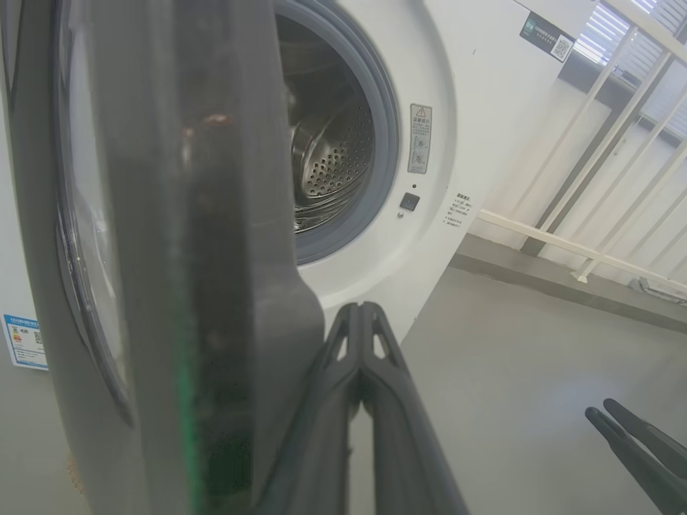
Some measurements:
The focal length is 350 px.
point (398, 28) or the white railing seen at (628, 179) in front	point (398, 28)
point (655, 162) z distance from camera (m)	1.3
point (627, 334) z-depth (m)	1.5
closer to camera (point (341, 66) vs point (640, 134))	point (341, 66)
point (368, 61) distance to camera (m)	0.4
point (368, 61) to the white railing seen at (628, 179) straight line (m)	1.5
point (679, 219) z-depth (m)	1.5
